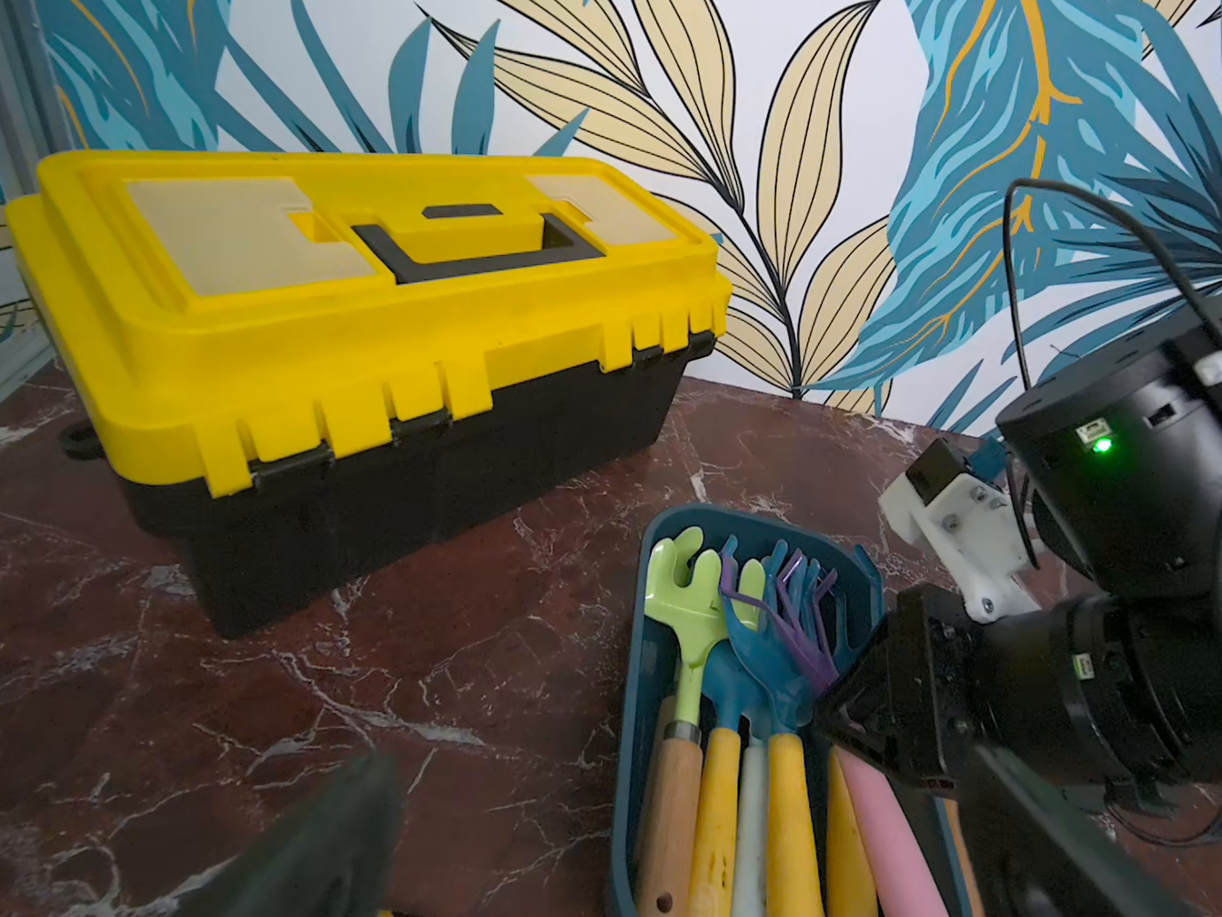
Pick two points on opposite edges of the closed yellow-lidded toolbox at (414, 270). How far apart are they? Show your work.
True size ≈ 35.2 cm
Opposite edges: (62, 436), (619, 174)
Size in the image = √((619 - 62)² + (436 - 174)²) = 616 px
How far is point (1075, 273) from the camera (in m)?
0.624
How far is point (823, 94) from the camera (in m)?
0.497
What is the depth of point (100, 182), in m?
0.258
